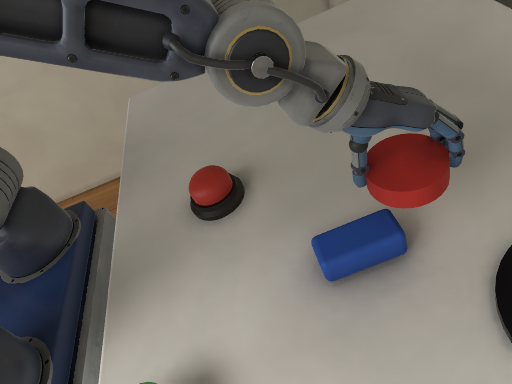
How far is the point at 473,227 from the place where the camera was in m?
0.458

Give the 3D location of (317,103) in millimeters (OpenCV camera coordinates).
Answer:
(47, -68, 311)

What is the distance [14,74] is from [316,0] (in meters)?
1.577

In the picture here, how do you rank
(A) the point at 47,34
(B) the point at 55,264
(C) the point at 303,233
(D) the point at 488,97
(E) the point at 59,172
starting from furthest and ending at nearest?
(E) the point at 59,172, (B) the point at 55,264, (D) the point at 488,97, (C) the point at 303,233, (A) the point at 47,34

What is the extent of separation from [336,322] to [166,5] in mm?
348

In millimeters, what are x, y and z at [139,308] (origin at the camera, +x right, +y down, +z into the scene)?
(-156, 156, 546)

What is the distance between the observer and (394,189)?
39.8 cm

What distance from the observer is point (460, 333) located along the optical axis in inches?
15.31

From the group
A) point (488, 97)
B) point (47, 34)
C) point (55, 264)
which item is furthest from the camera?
point (55, 264)

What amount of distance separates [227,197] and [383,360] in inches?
12.11

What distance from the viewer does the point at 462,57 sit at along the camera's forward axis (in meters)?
0.670

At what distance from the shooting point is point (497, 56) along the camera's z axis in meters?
0.641

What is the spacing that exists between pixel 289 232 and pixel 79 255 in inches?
15.21

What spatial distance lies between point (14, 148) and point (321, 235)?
2.368 meters

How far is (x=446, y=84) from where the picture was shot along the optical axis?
0.638 meters

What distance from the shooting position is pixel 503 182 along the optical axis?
48.4 cm

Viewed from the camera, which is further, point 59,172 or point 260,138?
point 59,172

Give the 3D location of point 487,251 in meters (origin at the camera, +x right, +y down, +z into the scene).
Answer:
(0.247, 0.064, 0.434)

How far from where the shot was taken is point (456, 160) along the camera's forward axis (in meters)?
0.400

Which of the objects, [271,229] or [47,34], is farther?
[271,229]

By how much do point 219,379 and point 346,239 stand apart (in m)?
0.207

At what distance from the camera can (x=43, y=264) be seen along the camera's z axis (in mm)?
684

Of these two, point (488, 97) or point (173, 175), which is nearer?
point (488, 97)
